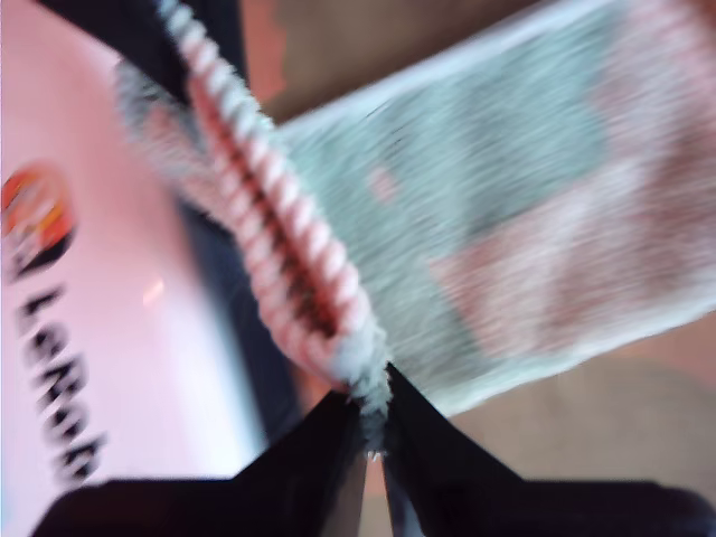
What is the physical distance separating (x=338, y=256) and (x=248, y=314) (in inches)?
5.42

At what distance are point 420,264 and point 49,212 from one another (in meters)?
0.17

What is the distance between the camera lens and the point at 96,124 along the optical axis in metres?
0.24

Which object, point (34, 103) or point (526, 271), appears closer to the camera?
point (526, 271)

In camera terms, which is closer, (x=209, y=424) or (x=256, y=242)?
(x=256, y=242)

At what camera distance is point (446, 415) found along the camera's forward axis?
20.7 cm

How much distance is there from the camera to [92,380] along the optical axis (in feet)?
0.75

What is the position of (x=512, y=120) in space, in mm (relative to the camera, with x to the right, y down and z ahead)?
(59, -61, 205)

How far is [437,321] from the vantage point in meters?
0.21

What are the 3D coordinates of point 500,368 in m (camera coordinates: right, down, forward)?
(0.055, 0.039, 0.206)

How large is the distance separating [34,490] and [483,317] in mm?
213

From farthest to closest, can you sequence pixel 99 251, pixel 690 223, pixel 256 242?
pixel 99 251, pixel 690 223, pixel 256 242

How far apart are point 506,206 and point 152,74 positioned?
136 mm

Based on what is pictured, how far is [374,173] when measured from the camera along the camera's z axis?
21.4 centimetres

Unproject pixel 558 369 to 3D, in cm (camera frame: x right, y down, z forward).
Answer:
(7.7, 3.9, 20.3)

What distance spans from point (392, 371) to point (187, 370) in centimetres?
13.5

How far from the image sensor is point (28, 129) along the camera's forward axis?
0.783 ft

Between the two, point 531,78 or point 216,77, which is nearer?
point 216,77

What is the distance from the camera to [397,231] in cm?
21.0

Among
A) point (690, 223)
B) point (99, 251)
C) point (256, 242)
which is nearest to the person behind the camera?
point (256, 242)

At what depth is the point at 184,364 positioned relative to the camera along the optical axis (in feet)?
0.74

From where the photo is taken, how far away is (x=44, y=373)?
0.758 feet

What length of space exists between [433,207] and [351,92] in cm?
6.3
